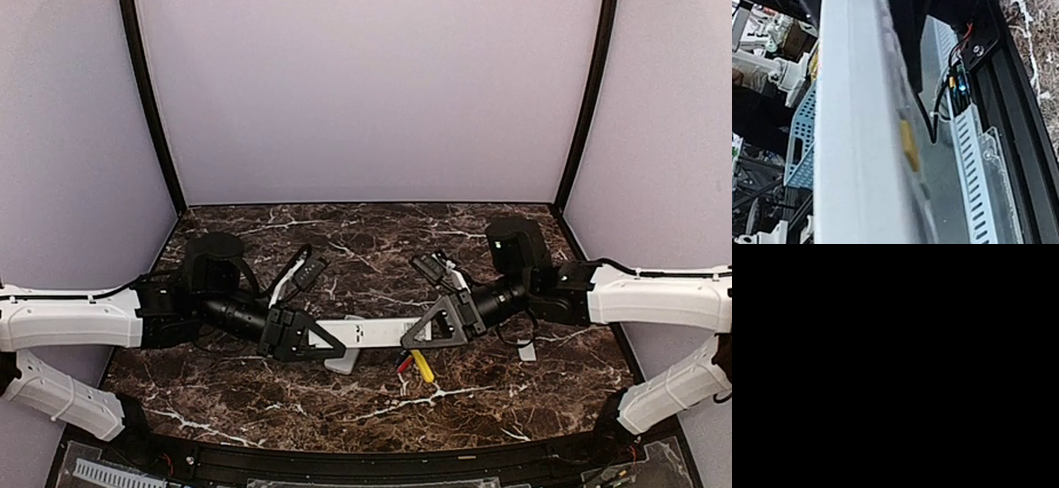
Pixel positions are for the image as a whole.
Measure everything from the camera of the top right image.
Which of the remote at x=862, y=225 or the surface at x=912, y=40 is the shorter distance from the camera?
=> the remote at x=862, y=225
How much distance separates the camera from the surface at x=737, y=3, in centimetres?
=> 86.0 cm
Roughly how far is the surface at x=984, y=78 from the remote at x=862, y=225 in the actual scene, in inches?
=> 16.8 in
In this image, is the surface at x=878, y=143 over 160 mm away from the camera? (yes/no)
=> no
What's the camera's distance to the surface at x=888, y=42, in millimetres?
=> 113 mm
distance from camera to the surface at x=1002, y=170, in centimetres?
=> 38.9 cm
